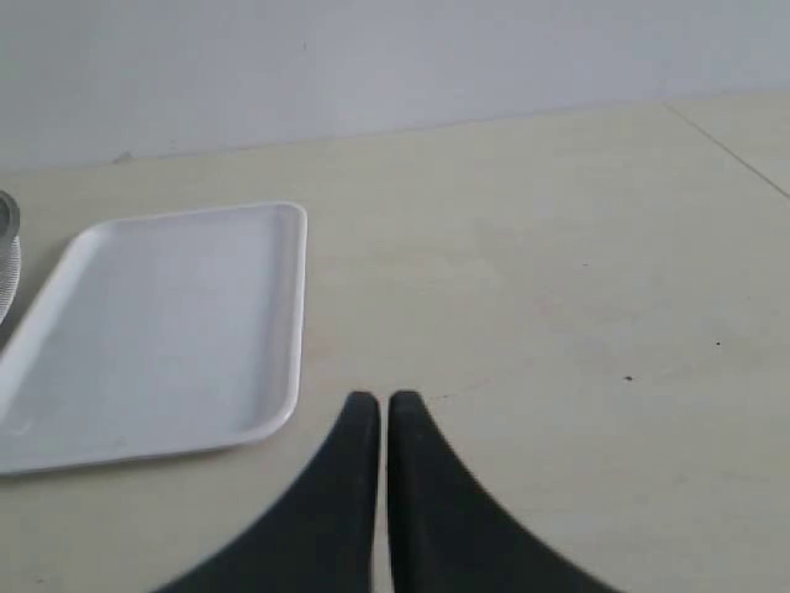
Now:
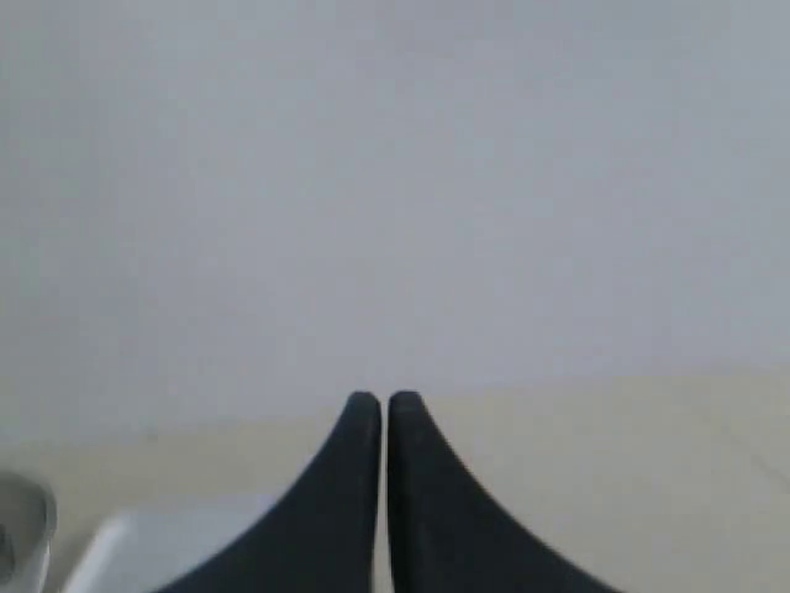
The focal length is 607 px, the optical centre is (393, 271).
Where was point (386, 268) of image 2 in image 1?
out of view
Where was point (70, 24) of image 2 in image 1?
out of view
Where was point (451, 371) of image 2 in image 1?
[443, 121]
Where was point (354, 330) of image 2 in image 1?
[336, 73]
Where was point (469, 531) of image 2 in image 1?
on the gripper
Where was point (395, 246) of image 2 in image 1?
out of view
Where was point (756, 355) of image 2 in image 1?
[771, 98]
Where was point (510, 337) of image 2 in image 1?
[509, 82]
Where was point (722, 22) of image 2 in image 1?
out of view
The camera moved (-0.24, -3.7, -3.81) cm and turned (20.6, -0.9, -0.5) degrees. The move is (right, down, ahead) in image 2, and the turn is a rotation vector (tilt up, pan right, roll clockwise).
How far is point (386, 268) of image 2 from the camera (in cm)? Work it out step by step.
Match in image 1: out of view, so can't triangulate
Depth ≈ 66.8 cm
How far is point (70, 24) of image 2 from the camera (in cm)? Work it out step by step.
Match in image 1: out of view, so can't triangulate
Depth ≈ 56.3 cm
